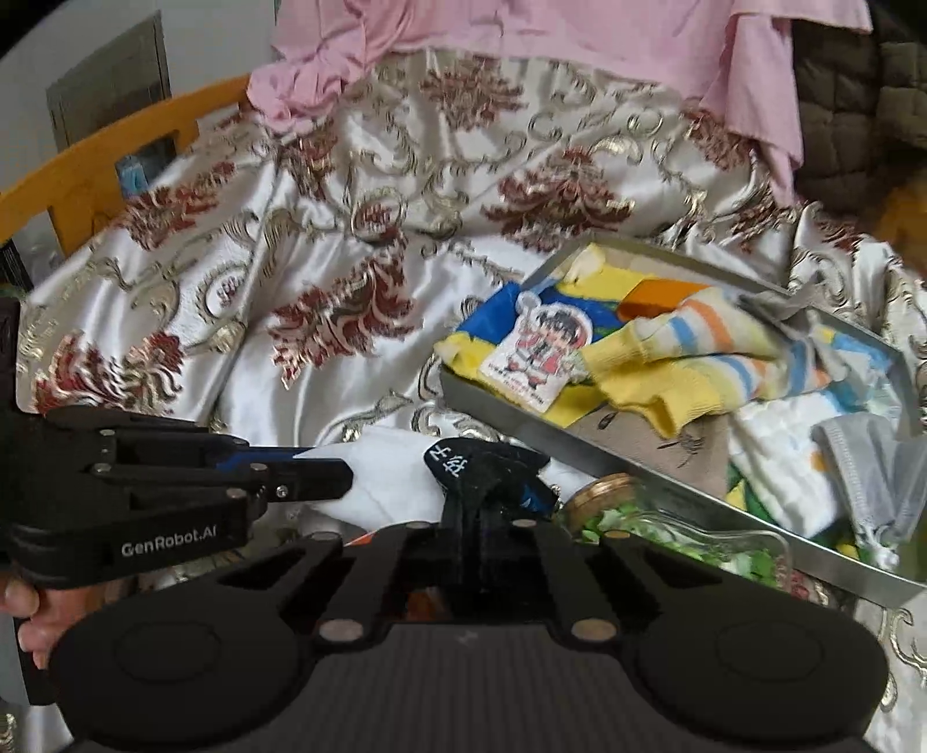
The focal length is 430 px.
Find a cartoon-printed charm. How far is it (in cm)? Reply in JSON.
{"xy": [532, 364], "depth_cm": 28.2}
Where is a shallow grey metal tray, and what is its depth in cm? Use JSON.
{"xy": [690, 508], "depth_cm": 19.1}
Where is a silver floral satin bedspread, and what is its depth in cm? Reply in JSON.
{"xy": [275, 296], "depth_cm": 34.6}
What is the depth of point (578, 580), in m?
0.070
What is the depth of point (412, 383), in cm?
31.2
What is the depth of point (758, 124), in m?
0.428
